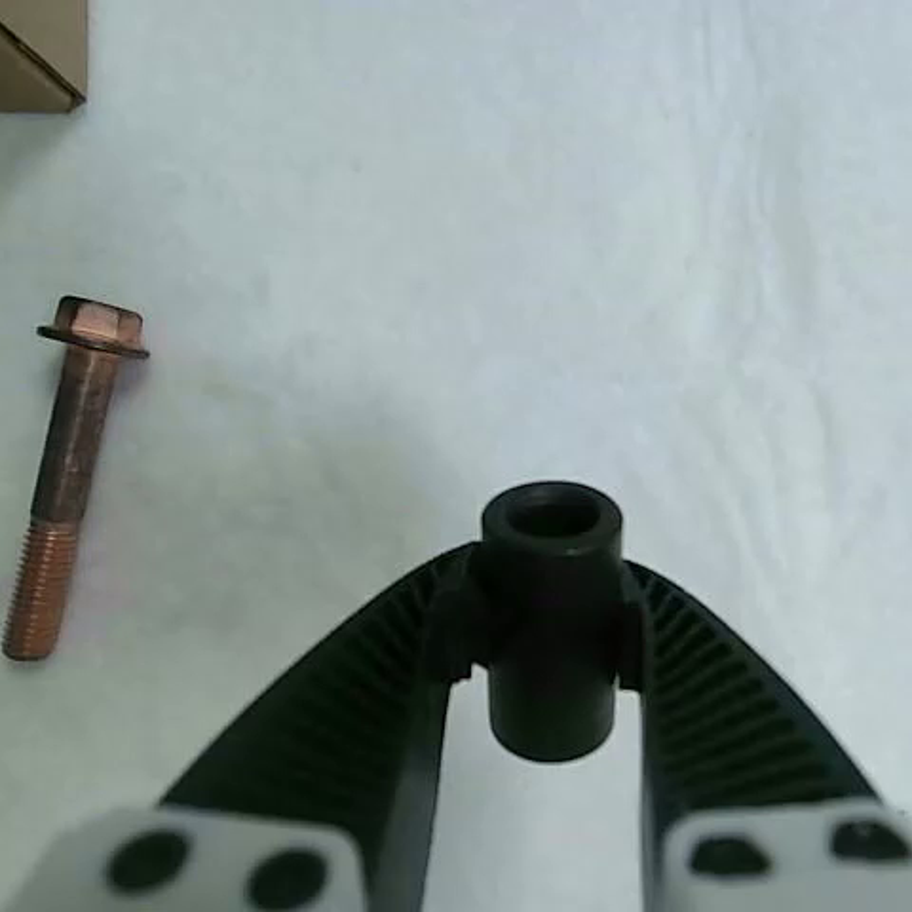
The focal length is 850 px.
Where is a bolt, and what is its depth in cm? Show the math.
Pixel: (73, 475)
Edge pixels: (58, 640), (97, 302)
Size in pixels = sqrt((97 - 58)^2 + (640 - 302)^2) = 340 px
True size ≈ 7.1 cm
Distance from the camera = focal length * true size / size in pixels = 850 * 7.1 / 340 = 17.8 cm
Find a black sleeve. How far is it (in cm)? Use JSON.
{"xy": [551, 618], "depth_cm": 12.2}
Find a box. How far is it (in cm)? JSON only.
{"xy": [12, 46], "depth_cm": 16.3}
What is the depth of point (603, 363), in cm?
18.3
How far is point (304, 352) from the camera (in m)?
0.184
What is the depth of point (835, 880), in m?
0.071
